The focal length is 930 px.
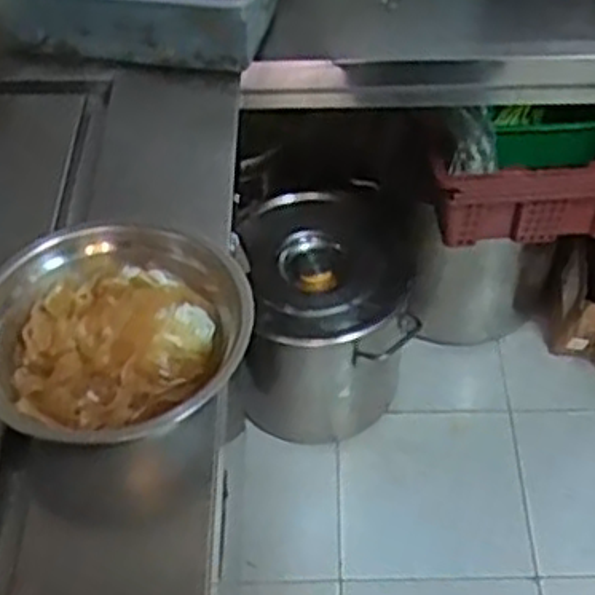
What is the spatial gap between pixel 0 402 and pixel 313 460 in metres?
0.949

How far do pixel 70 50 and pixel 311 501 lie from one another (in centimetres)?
83.0

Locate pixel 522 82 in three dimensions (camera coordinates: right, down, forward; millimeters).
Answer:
(234, -224, 961)

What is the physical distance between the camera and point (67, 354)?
659 mm

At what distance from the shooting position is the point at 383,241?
145.5 cm

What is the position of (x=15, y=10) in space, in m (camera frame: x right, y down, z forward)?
(-0.267, -0.272, 0.896)

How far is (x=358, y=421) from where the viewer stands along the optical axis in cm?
155.6

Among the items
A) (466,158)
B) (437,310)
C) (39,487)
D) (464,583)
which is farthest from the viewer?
(437,310)

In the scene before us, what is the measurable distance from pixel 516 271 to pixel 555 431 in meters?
0.295

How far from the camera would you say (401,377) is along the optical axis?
159.1 cm

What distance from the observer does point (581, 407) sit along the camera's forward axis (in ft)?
5.331

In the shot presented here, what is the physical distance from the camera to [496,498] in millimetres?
1557

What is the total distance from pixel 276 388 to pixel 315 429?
96mm

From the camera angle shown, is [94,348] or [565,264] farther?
[565,264]

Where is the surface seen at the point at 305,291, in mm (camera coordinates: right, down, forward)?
(12, -9, 1389)

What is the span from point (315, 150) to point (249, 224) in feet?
0.502

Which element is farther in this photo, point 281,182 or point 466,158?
point 281,182

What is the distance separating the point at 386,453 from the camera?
154.7cm

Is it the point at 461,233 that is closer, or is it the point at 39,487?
the point at 39,487

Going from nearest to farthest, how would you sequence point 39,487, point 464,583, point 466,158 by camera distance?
point 39,487, point 466,158, point 464,583

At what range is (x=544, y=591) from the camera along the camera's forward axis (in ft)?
4.608

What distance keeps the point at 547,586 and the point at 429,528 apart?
201mm

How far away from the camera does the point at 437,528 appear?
1494mm
